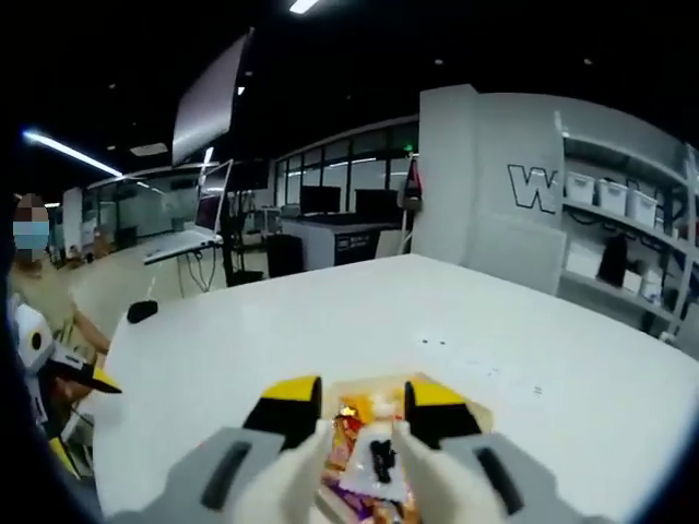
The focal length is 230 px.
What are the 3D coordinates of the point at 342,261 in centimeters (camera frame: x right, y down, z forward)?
(-17.0, -12.7, 225.0)

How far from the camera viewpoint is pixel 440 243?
7.856ft

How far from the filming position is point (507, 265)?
2.686 feet

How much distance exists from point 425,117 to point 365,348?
273.7 cm

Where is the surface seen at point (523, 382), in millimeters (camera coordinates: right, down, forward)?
(269, 178, 274)

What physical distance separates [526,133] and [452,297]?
7.585 feet

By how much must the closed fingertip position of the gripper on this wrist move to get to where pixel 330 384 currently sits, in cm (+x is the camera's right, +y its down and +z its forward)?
(-5.2, 9.9, 16.5)

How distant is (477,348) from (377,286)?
351 millimetres

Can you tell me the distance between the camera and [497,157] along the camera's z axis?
1877 mm

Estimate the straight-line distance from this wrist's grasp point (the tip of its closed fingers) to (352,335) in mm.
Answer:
296

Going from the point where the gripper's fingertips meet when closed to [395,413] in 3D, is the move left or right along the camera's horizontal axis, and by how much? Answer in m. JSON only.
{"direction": "right", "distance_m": 0.029}

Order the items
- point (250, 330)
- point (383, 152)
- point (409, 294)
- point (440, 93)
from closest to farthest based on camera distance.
point (250, 330) < point (409, 294) < point (440, 93) < point (383, 152)

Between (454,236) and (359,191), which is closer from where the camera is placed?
(454,236)

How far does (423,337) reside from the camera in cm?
41.8

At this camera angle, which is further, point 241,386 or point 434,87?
point 434,87

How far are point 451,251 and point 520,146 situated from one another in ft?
4.711

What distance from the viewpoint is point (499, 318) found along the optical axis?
49.3 cm

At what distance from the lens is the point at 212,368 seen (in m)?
0.281

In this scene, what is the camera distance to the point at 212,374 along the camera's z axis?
0.268m

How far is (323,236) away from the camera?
2214mm

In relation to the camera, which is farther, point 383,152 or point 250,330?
point 383,152

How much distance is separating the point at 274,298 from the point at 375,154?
3.570 m

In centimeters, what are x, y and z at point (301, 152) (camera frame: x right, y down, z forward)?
(-131.8, -279.2, 458.6)

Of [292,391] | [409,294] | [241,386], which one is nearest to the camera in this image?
[292,391]

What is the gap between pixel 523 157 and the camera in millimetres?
1677

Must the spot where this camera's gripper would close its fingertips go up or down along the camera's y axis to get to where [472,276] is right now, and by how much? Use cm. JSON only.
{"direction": "up", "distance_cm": 4.6}

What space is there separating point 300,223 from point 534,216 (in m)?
2.493
